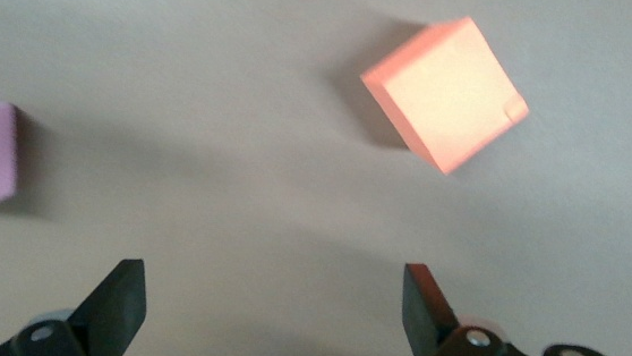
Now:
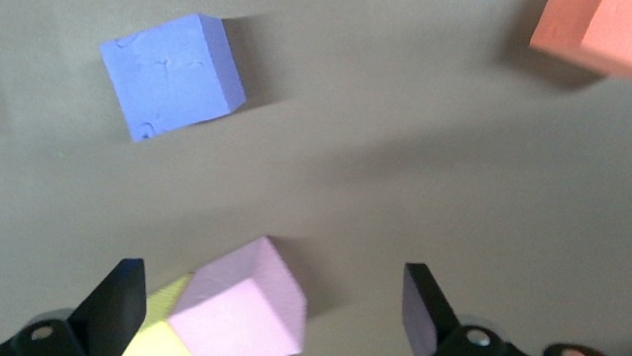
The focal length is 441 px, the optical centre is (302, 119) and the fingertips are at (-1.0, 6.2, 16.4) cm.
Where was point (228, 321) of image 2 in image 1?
out of view
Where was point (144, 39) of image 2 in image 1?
out of view
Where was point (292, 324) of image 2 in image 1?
out of view
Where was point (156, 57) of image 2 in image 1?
out of view
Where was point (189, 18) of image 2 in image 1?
out of view
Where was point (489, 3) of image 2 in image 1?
[346, 20]
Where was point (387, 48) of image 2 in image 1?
[239, 0]
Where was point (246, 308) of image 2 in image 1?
out of view
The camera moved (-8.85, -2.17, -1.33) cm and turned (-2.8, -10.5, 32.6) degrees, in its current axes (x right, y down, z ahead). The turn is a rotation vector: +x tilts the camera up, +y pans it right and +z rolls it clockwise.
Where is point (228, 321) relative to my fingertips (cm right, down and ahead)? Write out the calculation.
Same point in image 1: out of view, so can't triangulate
Depth ≈ 27.4 cm
Right of the camera ≈ -4.7 cm
Down from the camera ≈ 12.7 cm
Offset = (right, down, depth) - fingertips = (-4.7, 12.7, 27.4) - (-1.0, 6.2, 16.4) = (-3.7, 6.5, 11.0) cm
Would closing now pinch that exact spot? no
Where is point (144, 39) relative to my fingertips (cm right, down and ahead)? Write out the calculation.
Same point in image 1: out of view, so can't triangulate
Depth ≈ 24.8 cm
Right of the camera = (x - centre x) × depth / focal length = (144 - 302) × 24.8 / 441 = -8.9 cm
Down from the camera = (y - centre y) × depth / focal length = (39 - 119) × 24.8 / 441 = -4.5 cm
Offset = (right, down, depth) - fingertips = (-8.9, -4.5, 24.8) - (-1.0, 6.2, 16.4) = (-7.9, -10.7, 8.4) cm
Would closing now pinch that exact spot? no
